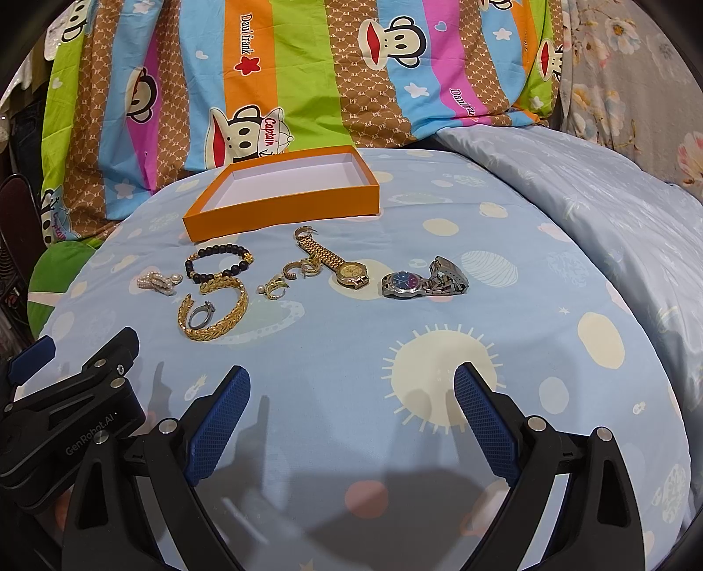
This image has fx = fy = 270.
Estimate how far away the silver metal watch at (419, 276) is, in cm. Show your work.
Physical size ~ 5.8 cm
Opposite edges: (381, 279), (463, 274)
Apparent size = sqrt((463 - 381)**2 + (279 - 274)**2) = 82 px
Depth = focal length * physical size / apparent size = 270 * 5.8 / 82 = 19.1 cm
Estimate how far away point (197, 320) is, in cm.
17.7
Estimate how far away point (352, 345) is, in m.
0.157
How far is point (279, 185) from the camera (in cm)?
35.2
